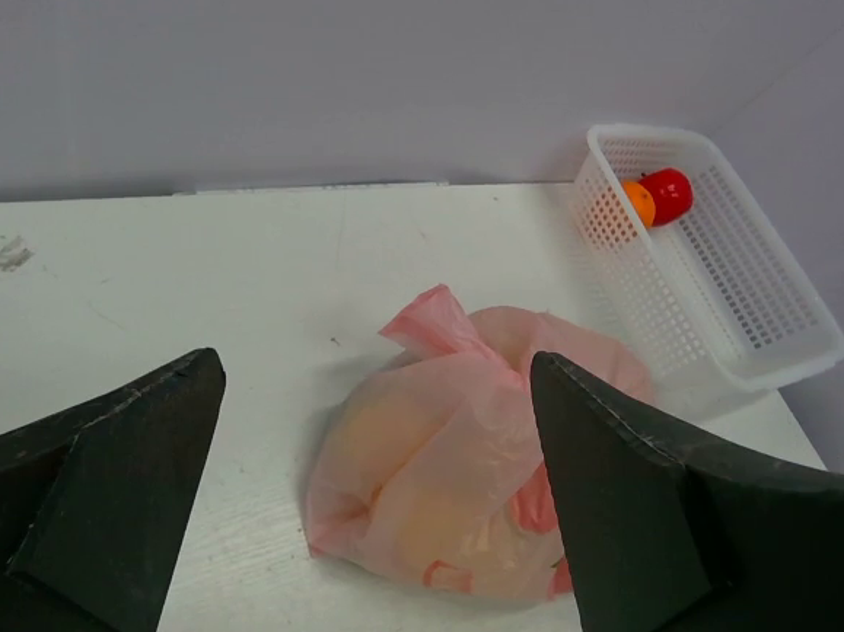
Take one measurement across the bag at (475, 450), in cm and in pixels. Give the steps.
Physical size ≈ 22.1 cm
Edges: (424, 584), (529, 312)
Size in pixels = √((529 − 424)² + (584 − 312)²) = 292 px
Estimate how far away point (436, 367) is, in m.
0.408
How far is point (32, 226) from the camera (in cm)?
46.3
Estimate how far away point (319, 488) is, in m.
0.427
